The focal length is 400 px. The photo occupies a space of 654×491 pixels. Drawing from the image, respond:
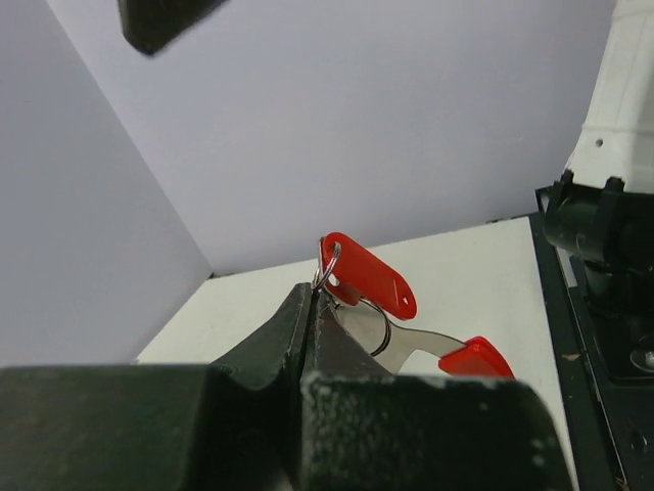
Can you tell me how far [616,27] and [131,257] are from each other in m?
0.82

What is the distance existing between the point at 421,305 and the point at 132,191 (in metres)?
0.64

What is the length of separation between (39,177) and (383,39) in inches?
24.18

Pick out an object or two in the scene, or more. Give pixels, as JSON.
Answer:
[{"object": "key", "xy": [434, 350]}, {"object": "keyring", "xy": [324, 275]}]

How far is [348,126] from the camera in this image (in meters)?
0.71

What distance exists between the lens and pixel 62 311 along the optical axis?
675 mm

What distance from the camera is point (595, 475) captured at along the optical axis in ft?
0.99

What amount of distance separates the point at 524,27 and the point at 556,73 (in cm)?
8.1

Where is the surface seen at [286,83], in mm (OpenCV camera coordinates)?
(-67, -292, 702)

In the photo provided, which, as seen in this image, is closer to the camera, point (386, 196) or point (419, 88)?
point (419, 88)

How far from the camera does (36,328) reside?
0.63 meters

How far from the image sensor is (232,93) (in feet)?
2.43

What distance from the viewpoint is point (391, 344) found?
0.489ft

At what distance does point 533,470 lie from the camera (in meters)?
0.03

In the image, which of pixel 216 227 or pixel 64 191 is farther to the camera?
pixel 216 227

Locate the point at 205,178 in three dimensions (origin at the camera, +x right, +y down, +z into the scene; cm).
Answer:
(-25.6, -15.4, 86.4)

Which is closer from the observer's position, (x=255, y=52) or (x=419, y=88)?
(x=419, y=88)

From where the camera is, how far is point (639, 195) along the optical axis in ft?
1.07
